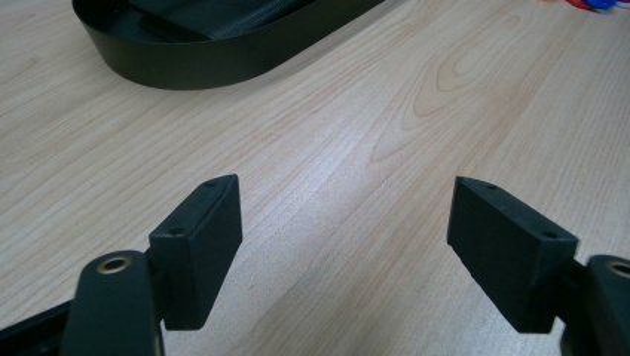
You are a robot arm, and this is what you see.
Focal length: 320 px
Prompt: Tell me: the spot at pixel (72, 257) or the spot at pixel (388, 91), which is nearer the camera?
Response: spot at pixel (72, 257)

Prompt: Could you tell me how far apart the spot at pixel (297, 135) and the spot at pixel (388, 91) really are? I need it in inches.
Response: 2.7

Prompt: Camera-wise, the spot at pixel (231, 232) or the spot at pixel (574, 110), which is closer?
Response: spot at pixel (231, 232)

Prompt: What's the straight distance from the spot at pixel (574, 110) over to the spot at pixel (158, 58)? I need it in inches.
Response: 9.7

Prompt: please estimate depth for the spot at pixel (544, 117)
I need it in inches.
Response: 7.4

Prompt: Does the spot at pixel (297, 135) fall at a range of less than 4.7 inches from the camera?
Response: no

